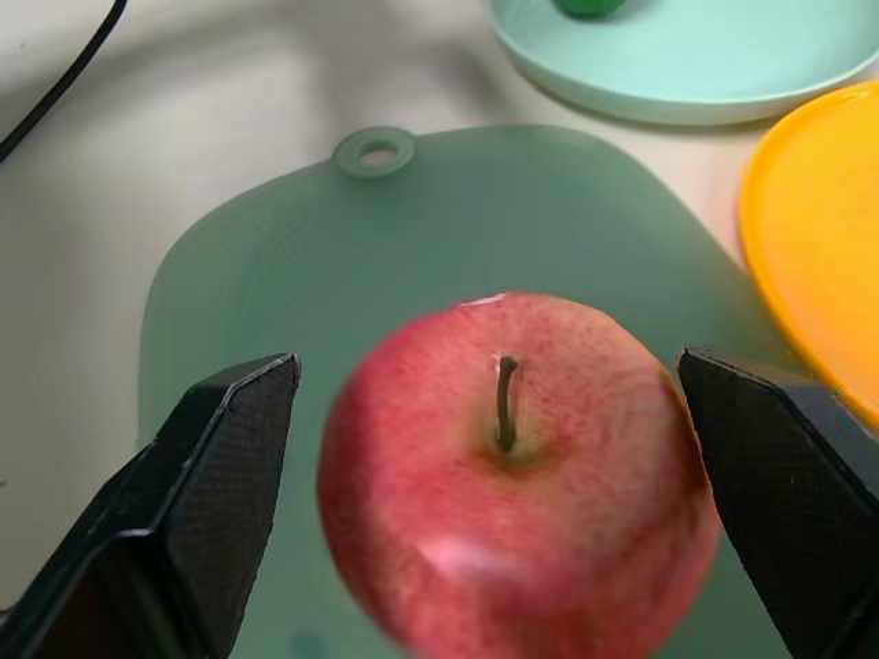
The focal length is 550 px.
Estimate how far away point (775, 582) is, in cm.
6.9
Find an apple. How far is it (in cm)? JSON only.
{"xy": [517, 504], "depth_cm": 8.2}
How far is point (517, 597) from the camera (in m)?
0.076
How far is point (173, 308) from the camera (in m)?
0.207
